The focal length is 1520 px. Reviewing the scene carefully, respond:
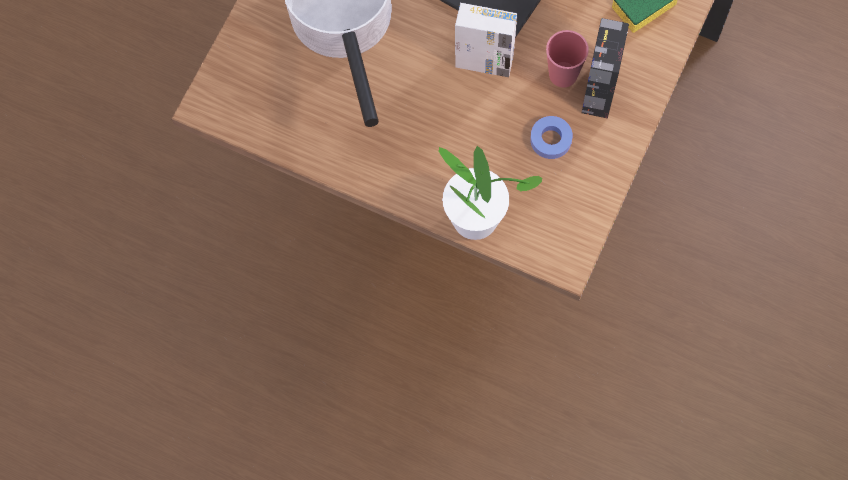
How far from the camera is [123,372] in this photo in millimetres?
3184

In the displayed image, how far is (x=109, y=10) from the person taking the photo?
3.44 meters

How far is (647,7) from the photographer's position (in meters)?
2.42

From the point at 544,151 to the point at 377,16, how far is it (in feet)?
1.10

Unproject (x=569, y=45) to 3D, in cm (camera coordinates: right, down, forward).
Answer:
(22.8, -30.5, 238.2)

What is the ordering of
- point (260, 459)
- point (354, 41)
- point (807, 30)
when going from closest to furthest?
point (354, 41), point (260, 459), point (807, 30)

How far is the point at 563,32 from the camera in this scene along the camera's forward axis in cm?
234.8

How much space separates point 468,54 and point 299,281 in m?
1.00

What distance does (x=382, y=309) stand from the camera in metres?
3.21

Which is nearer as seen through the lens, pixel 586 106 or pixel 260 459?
pixel 586 106

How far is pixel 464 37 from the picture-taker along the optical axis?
232.2cm

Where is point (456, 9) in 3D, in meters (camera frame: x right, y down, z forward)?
(0.053, -0.374, 2.463)

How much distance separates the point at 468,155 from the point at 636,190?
38.52 inches

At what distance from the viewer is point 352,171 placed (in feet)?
7.82

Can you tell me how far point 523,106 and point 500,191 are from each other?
20.1cm

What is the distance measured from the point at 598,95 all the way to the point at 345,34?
1.320ft

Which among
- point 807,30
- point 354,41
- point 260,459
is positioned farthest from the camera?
point 807,30

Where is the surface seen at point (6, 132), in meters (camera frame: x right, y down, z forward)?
(-0.924, -0.238, 3.357)

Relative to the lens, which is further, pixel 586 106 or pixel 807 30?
pixel 807 30

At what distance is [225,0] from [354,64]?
1.21 meters

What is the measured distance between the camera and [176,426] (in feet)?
10.32

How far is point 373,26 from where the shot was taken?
2.38 metres

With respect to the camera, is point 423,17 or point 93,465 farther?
point 93,465
